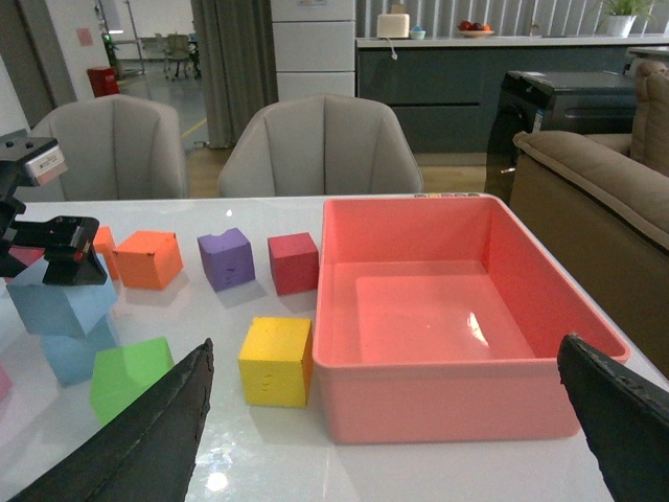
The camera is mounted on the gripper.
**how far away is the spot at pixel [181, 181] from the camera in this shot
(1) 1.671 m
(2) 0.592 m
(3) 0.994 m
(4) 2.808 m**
(3) 0.994 m

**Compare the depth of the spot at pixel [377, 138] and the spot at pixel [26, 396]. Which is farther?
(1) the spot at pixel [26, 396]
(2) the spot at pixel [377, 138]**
(2) the spot at pixel [377, 138]

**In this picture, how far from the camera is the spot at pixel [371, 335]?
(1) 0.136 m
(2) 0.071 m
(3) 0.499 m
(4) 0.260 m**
(3) 0.499 m

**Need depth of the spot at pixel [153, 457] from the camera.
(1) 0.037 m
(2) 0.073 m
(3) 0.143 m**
(2) 0.073 m

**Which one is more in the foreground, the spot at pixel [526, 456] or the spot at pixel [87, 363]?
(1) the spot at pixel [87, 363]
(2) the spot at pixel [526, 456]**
(2) the spot at pixel [526, 456]

